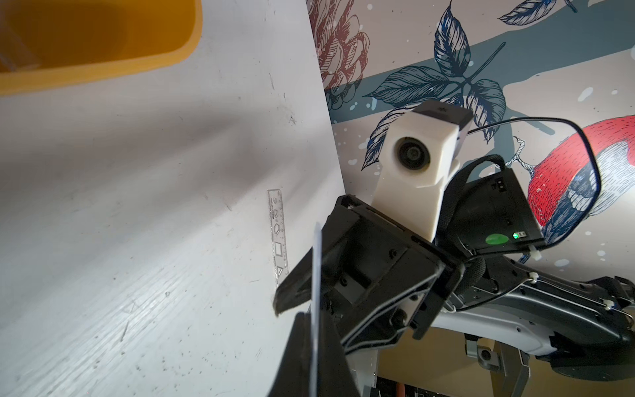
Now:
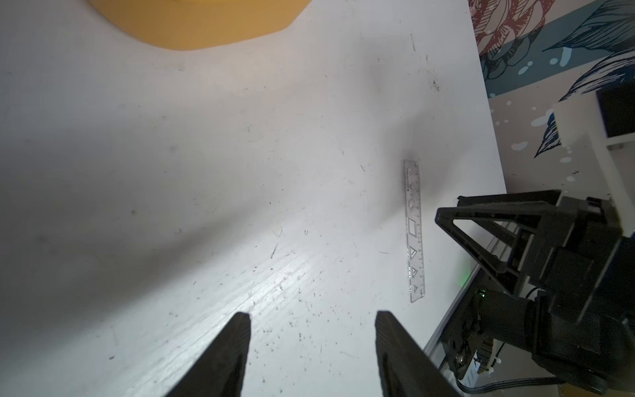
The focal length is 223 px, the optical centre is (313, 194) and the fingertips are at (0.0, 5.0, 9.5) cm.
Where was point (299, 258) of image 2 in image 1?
[161, 324]
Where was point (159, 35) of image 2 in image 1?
out of view
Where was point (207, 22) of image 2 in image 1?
out of view
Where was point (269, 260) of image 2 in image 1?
[118, 344]
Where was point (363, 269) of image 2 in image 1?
[234, 305]
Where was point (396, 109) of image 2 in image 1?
[259, 144]
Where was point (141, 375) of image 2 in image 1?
out of view
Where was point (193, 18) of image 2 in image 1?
out of view
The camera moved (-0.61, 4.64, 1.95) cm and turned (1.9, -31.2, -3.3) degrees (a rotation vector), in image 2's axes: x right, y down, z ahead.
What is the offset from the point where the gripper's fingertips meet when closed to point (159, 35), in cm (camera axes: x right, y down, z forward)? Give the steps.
Match in image 1: out of view, so can't triangulate
Depth ≈ 12.4 cm
Right of the camera ≈ -8.6 cm
Down from the camera ≈ -8.3 cm
From the fingertips = (right, down, depth) - fingertips = (-8.6, -8.3, 12.4) - (0.0, 5.0, 9.5) = (-8.6, -13.3, 2.9) cm
Between the fingers? no
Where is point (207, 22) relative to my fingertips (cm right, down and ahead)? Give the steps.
Match in image 1: out of view, so can't triangulate
Depth ≈ 11.7 cm
Right of the camera ≈ -5.6 cm
Down from the camera ≈ -8.5 cm
From the fingertips = (right, down, depth) - fingertips = (-5.6, -8.5, 11.7) - (0.0, 5.0, 9.5) = (-5.6, -13.5, 2.2) cm
Between the fingers? no
